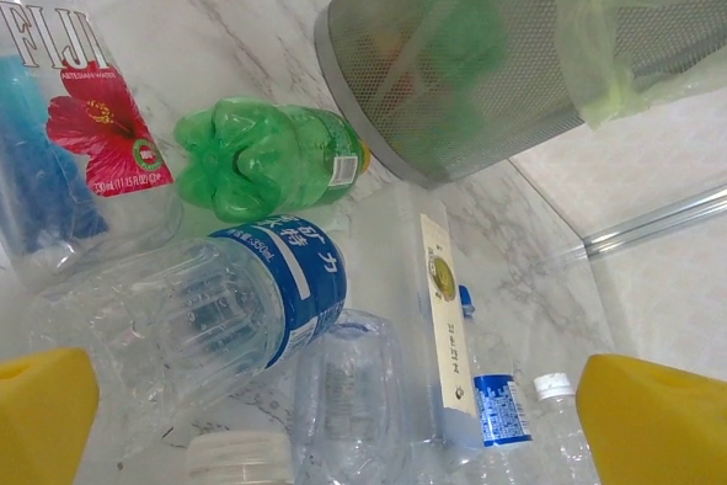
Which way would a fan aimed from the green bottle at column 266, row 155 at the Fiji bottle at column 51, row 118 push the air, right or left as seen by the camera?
left
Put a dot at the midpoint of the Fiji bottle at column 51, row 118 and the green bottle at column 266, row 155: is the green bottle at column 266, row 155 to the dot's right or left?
right
